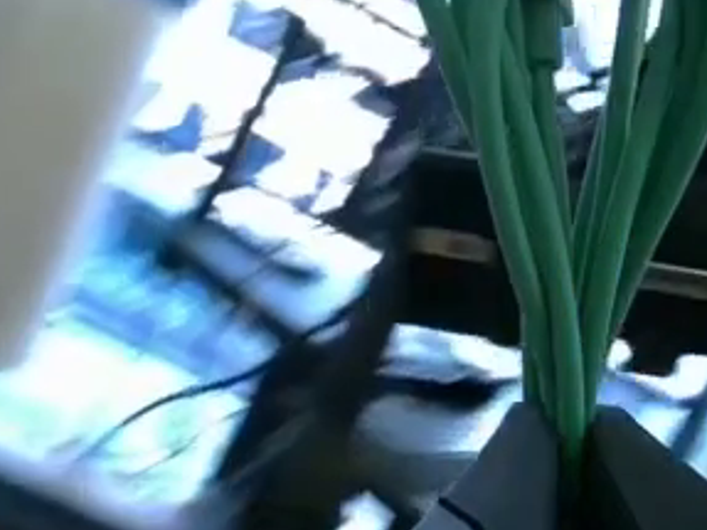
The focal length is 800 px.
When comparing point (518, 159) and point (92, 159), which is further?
point (92, 159)

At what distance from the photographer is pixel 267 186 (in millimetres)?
1396

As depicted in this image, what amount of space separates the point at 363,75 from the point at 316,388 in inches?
32.15

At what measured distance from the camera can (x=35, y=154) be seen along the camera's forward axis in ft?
1.567

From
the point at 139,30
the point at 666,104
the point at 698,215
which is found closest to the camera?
the point at 666,104

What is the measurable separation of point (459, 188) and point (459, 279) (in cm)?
3.2

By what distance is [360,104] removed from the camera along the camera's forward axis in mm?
1376

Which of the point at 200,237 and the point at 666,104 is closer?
the point at 666,104

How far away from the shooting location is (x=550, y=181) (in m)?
0.097

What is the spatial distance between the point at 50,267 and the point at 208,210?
900 mm

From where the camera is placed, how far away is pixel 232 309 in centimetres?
118.1

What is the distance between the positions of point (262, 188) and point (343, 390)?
79.7 cm

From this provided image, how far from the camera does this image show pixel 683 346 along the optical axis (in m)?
0.266

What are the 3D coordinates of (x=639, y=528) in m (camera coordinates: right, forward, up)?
(0.025, 0.066, -0.023)

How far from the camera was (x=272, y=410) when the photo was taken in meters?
1.105

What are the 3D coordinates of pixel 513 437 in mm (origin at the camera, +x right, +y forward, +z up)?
(19, 89, -20)

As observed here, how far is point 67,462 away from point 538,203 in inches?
30.19

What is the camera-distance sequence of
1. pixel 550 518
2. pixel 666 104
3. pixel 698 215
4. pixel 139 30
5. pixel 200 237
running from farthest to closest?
pixel 200 237 → pixel 139 30 → pixel 698 215 → pixel 666 104 → pixel 550 518

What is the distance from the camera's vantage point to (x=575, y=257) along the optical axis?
0.099 m

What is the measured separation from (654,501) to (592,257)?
0.036 m

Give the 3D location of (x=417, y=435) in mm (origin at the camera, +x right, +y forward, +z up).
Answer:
(89, 1073, -230)

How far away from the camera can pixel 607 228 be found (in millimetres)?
97

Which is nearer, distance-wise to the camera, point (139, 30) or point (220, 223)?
point (139, 30)
